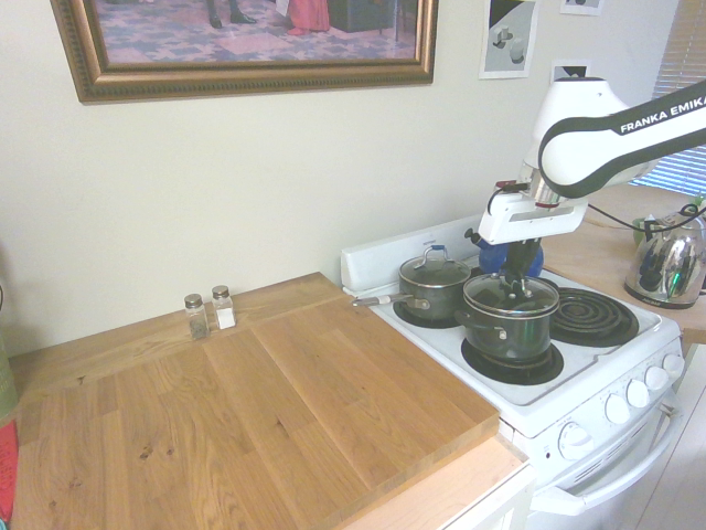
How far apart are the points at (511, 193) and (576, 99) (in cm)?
15.5
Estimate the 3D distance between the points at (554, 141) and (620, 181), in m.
0.108
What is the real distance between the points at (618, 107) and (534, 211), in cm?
18.7
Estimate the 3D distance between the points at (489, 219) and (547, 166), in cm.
15.4
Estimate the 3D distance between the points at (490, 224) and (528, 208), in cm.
6.8
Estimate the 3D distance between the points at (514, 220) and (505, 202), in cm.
4.1
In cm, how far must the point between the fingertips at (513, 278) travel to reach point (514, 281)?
1.5
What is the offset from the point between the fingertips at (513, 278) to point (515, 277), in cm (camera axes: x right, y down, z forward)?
-0.3, -0.3, -1.8
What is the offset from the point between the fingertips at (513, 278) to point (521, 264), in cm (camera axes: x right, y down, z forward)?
0.2, -2.6, -3.2
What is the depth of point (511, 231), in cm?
71.2
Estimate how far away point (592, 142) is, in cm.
51.2
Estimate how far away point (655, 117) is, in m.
0.463
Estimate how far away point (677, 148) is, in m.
0.459
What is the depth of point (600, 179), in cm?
52.2
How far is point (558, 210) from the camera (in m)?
0.733
